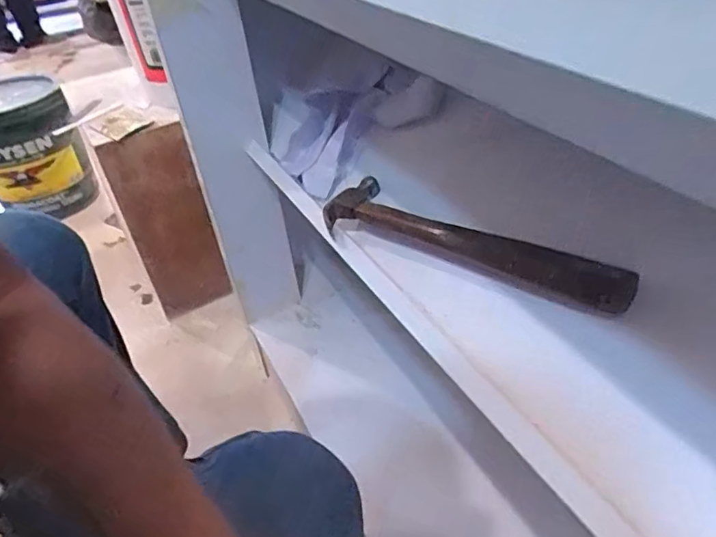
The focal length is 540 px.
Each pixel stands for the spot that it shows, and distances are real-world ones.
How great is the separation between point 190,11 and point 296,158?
0.740ft

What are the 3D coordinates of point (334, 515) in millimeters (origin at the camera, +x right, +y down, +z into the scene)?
(-17, 183, 401)

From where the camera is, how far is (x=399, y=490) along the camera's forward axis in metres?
0.69

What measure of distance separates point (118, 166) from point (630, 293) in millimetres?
864

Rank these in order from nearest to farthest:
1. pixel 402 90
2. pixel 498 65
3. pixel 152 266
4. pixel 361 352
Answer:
pixel 498 65
pixel 402 90
pixel 361 352
pixel 152 266

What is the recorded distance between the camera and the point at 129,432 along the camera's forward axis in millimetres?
281

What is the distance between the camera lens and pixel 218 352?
105.1 cm

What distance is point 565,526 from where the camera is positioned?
60.6 centimetres

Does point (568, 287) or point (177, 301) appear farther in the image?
point (177, 301)

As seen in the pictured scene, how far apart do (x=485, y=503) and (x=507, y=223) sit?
365mm

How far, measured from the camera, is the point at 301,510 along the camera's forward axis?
399mm

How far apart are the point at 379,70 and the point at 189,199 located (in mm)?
564

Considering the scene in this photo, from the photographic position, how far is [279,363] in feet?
2.92

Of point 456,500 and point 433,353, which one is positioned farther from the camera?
point 456,500

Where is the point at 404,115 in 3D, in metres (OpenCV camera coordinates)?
(0.055, -0.180, 0.634)

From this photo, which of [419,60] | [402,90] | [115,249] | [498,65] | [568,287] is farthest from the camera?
[115,249]

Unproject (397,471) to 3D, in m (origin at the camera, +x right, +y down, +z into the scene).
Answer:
(0.051, 0.265, 0.707)

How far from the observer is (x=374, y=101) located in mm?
668

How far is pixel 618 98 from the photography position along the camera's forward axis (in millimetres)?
211

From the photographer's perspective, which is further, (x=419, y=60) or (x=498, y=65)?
(x=419, y=60)

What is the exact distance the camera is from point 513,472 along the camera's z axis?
25.71 inches

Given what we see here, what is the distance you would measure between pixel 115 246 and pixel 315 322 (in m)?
0.80

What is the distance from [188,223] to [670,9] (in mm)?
960
